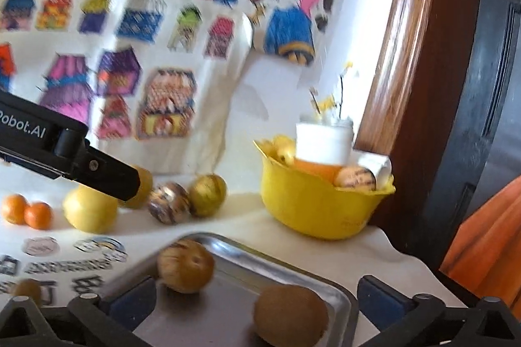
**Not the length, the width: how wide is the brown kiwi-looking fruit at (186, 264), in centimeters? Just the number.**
4.7

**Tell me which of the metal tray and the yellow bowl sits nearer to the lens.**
metal tray

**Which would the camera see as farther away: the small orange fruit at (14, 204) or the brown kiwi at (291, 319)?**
small orange fruit

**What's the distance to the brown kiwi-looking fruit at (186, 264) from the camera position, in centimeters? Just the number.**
26.1

